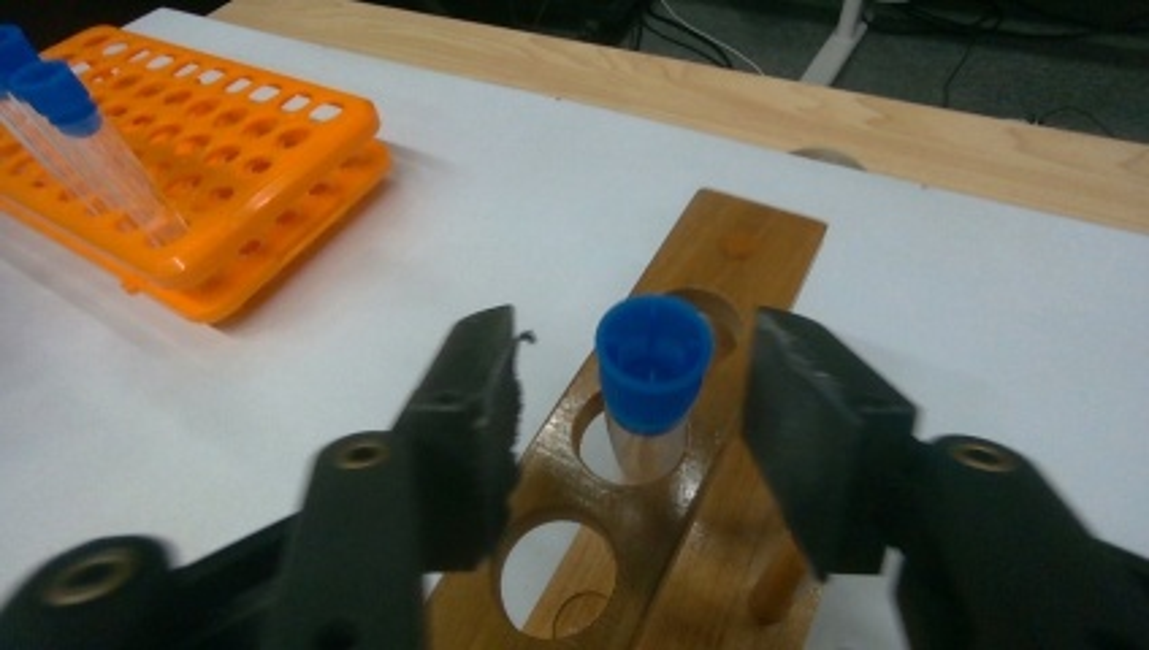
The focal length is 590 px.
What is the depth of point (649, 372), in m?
0.090
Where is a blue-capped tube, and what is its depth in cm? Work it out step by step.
Location: (654, 364)
Edges: (602, 388), (700, 388)
Apparent size = 700 − 602 = 98 px
Actual size ≈ 1.4 cm
Distance = focal length × actual size ÷ apparent size = 590 × 1.4 ÷ 98 = 8.4 cm
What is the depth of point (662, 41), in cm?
160.9
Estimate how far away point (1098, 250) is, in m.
0.239
